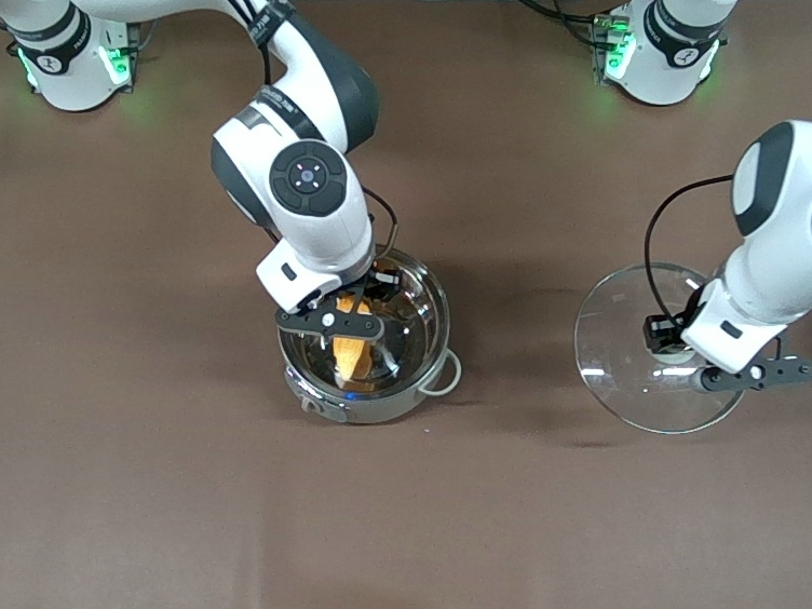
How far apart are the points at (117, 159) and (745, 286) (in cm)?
101.4
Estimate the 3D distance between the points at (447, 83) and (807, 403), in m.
0.782
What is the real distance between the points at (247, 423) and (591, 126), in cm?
78.1
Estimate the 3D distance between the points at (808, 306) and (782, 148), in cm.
13.9
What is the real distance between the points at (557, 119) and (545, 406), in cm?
52.3
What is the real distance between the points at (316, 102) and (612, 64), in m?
0.810
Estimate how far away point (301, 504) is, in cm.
103.7
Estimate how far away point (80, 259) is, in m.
1.183
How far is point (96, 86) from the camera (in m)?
1.248
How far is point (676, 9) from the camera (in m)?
1.090
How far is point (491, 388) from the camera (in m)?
1.083
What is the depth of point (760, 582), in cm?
98.4
